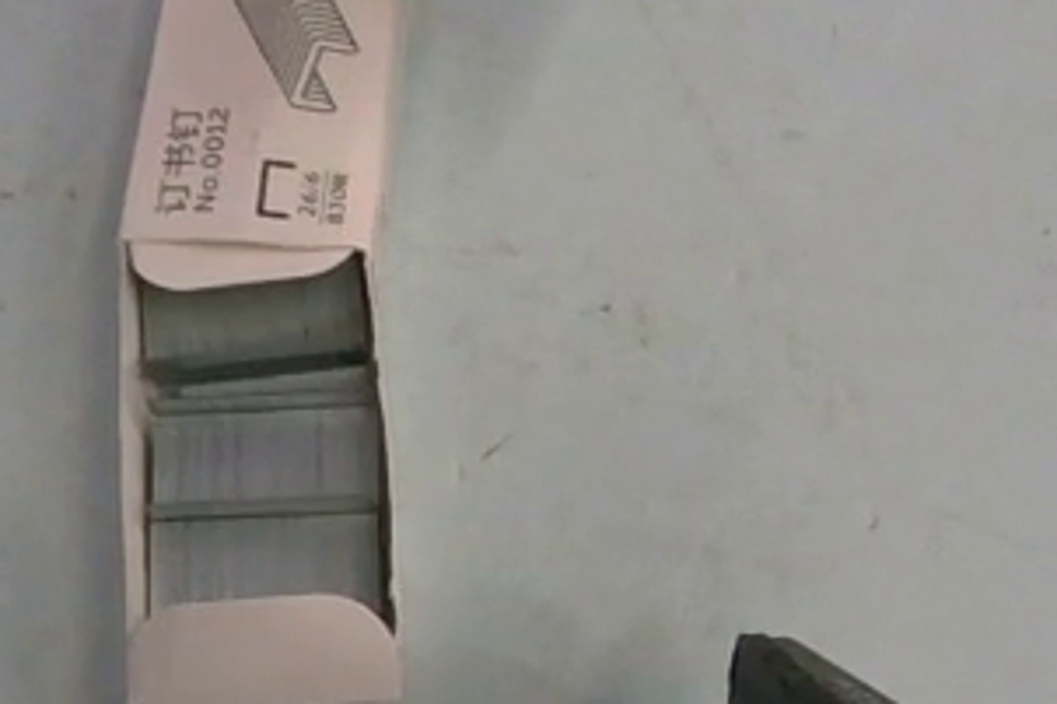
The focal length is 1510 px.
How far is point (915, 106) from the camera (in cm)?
19.0
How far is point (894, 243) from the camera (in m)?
0.18
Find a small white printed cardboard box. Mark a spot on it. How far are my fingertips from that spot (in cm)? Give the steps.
Where the fingertips would meet: at (352, 672), depth ≈ 14.9 cm
Small white printed cardboard box: at (264, 138), depth ≈ 17.2 cm
Forward = object depth - fingertip depth = 17.2 - 14.9 = 2.3 cm
Right of the fingertips ≈ -1.0 cm
Down from the fingertips ≈ -5.8 cm
Total distance = sqrt(forward^2 + right^2 + down^2) = sqrt(2.3^2 + (-1.0)^2 + (-5.8)^2) = 6.3 cm
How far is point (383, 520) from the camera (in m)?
0.17
